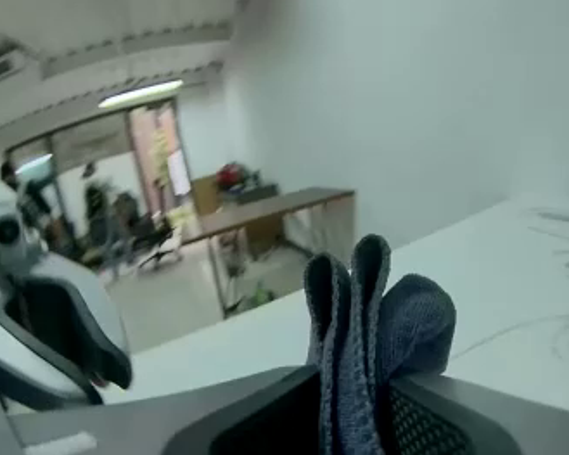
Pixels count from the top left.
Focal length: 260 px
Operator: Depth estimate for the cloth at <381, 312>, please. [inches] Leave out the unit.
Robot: 3.6
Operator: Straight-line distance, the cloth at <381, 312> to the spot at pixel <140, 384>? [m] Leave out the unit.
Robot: 0.390
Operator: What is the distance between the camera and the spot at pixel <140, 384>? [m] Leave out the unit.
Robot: 0.329
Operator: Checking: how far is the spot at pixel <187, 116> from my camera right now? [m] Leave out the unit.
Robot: 4.090
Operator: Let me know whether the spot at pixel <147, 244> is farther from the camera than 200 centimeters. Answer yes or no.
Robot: yes
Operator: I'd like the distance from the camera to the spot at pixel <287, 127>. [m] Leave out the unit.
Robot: 2.011
